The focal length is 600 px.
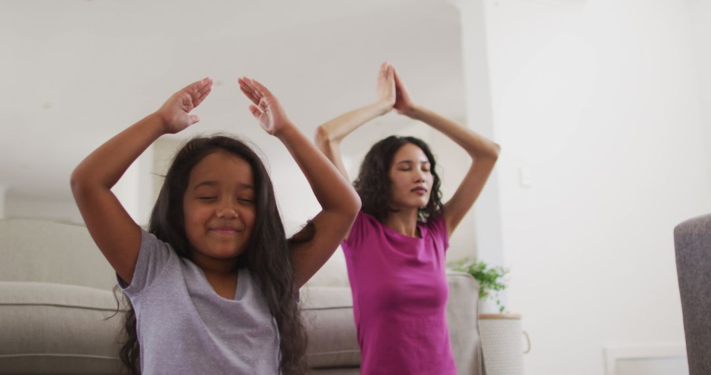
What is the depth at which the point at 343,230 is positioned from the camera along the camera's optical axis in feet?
3.39

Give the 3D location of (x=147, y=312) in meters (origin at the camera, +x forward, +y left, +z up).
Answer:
(0.87, 0.30, -0.18)

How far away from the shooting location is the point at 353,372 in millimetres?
1770

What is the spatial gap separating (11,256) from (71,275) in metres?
0.18

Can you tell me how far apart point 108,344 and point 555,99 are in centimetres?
275

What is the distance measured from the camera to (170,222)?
993mm

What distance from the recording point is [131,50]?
14.7 feet

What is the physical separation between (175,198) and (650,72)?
351 cm

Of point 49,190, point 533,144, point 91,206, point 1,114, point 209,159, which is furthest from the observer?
point 49,190

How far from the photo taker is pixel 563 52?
3.50 m

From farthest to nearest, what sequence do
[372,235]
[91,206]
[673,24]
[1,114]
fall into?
[1,114] → [673,24] → [372,235] → [91,206]

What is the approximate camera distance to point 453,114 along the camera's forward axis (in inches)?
234

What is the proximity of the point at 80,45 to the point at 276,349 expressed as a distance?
4.11 m

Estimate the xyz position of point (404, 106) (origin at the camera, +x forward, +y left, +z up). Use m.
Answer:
(1.60, -0.13, 0.22)

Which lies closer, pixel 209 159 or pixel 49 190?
pixel 209 159

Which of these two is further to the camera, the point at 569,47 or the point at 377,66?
the point at 377,66

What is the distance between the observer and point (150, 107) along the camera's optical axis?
558 centimetres

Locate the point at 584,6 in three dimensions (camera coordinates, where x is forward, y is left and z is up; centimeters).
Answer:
(363, -138, 109)

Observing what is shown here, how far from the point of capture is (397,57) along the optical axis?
460cm

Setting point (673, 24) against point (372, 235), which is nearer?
point (372, 235)

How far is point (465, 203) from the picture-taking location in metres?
1.60

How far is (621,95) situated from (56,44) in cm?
384

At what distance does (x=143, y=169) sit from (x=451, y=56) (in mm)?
3672
